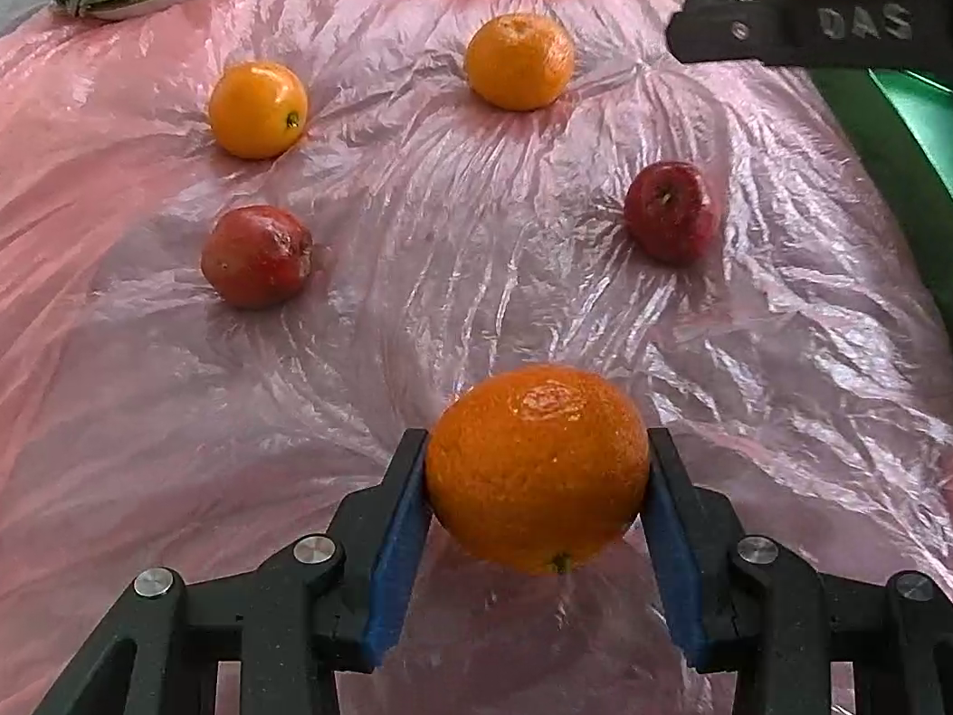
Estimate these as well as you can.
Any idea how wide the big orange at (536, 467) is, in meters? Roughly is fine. approximately 0.04 meters
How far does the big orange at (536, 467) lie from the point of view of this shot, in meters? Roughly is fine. approximately 0.09 meters
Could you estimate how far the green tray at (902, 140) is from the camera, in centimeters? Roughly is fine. approximately 21 centimeters
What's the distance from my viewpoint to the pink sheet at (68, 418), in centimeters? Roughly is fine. approximately 11 centimeters
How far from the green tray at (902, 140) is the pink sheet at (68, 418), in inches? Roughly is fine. approximately 13 inches
